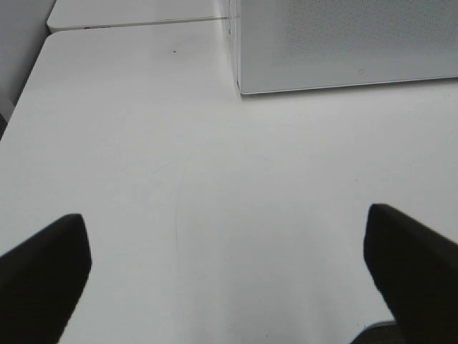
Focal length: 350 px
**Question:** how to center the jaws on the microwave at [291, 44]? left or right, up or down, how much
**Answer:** Right 9.4 centimeters, up 4.3 centimeters.

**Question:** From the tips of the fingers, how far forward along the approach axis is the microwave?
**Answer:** 40.7 centimeters.

